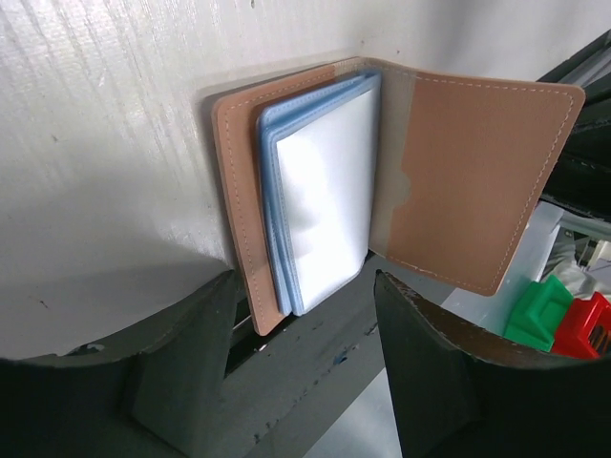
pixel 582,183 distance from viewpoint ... 0.175 m
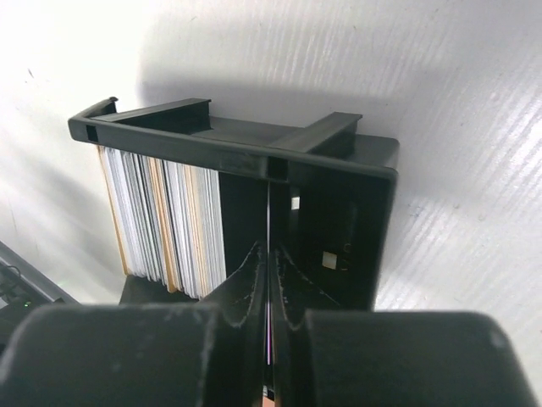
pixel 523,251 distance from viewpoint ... 0.147 m
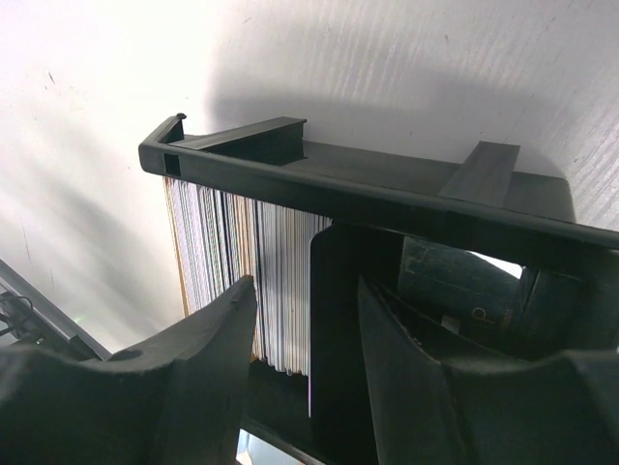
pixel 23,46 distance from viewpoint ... 0.267 m
